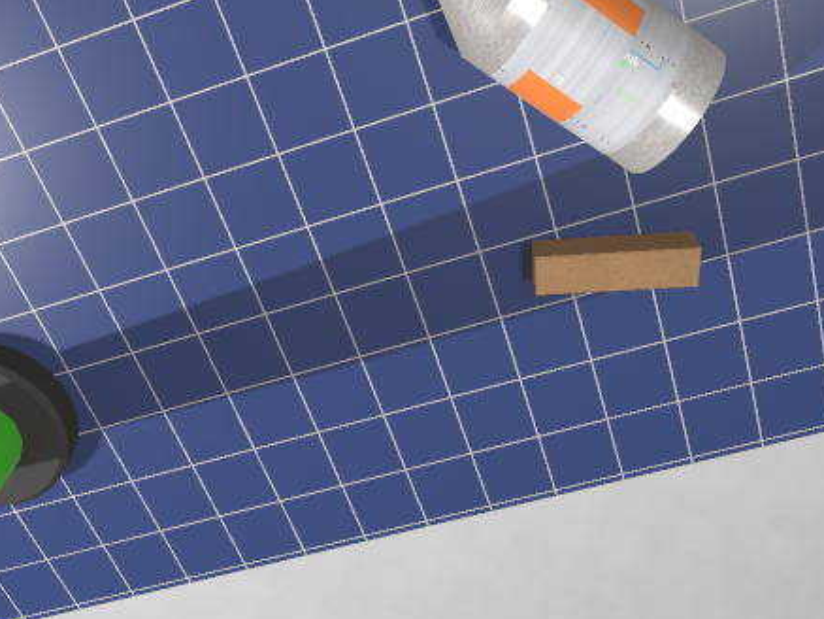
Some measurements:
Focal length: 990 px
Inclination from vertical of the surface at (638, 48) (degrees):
62
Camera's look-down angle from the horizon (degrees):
63
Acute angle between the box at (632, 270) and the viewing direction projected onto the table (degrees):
83
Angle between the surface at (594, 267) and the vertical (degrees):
90
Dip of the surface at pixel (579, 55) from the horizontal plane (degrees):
0
